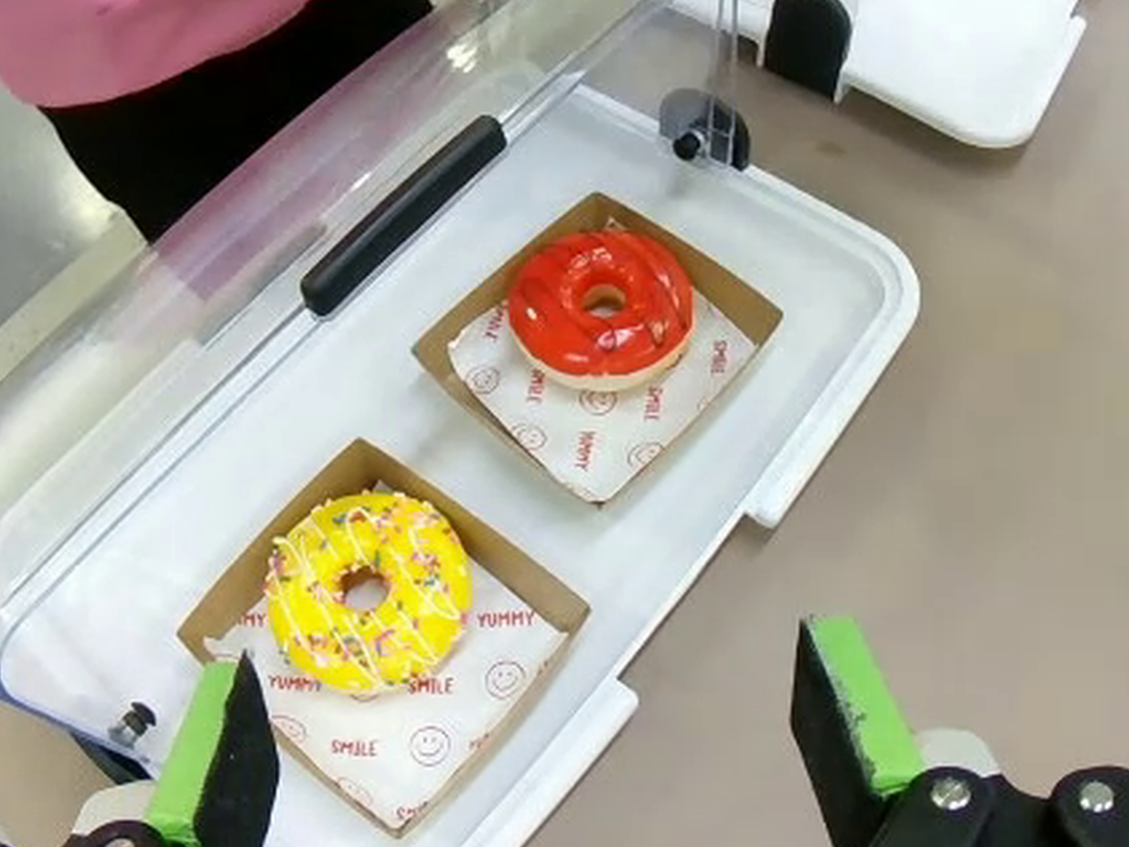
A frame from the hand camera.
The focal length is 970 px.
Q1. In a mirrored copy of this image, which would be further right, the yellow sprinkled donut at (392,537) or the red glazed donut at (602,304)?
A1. the yellow sprinkled donut

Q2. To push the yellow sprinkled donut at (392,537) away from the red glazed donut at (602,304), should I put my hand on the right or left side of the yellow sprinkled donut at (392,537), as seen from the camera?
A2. right

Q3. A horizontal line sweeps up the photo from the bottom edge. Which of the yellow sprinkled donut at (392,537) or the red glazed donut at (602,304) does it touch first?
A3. the yellow sprinkled donut

